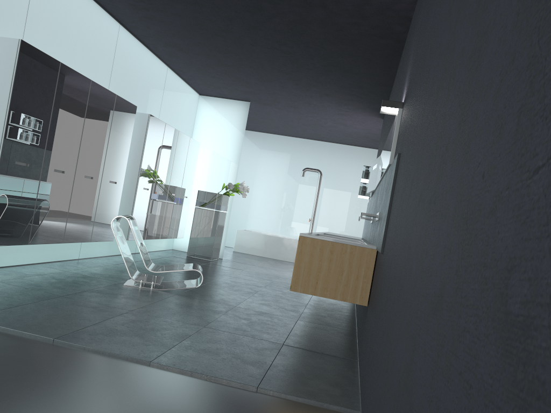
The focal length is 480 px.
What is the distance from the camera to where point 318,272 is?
14.7ft

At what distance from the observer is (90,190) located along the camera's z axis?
6.78 m

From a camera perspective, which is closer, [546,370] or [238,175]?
[546,370]

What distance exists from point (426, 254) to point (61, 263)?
6.39 meters

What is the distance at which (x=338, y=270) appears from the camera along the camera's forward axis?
4449 mm

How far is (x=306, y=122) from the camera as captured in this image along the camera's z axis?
41.0 ft

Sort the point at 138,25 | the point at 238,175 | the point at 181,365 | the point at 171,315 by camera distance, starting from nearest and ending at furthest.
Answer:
the point at 181,365
the point at 171,315
the point at 138,25
the point at 238,175

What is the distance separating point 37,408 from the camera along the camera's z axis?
251 centimetres

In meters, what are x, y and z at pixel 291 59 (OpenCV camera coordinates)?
(0.27, -2.58, 7.83)

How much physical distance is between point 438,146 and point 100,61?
6.59m

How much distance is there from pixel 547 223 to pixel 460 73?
3.58 feet

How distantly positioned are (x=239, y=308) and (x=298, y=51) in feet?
13.4

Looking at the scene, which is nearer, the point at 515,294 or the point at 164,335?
the point at 515,294

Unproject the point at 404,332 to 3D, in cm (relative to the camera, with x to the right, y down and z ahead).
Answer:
(51, 46, 188)

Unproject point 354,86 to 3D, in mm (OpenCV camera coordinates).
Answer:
(1438, -2373, 8701)

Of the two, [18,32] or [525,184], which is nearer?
[525,184]

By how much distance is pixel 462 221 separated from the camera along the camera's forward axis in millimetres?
1216

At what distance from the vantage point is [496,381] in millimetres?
773

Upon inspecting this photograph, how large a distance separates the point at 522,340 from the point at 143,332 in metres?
3.87

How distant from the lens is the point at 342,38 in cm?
661

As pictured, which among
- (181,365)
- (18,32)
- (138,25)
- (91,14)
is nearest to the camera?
(181,365)

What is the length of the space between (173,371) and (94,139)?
14.2 ft

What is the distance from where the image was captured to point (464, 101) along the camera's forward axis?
4.82 feet
